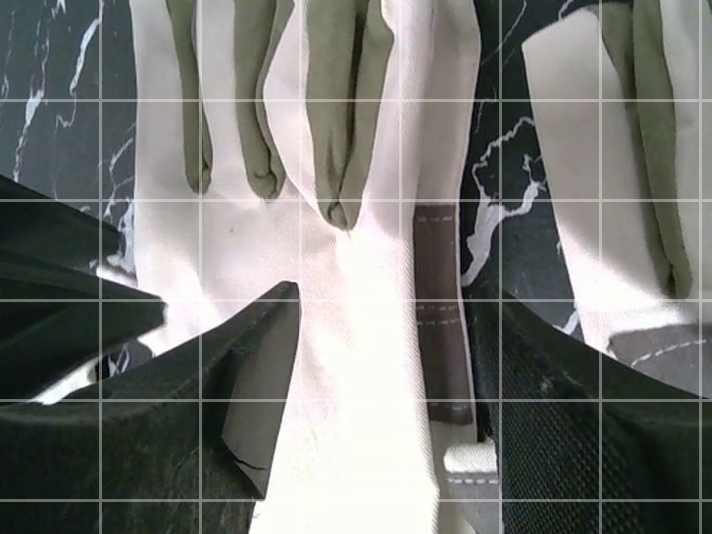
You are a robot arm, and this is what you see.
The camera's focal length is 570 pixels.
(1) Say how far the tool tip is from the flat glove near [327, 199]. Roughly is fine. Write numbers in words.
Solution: Two inches
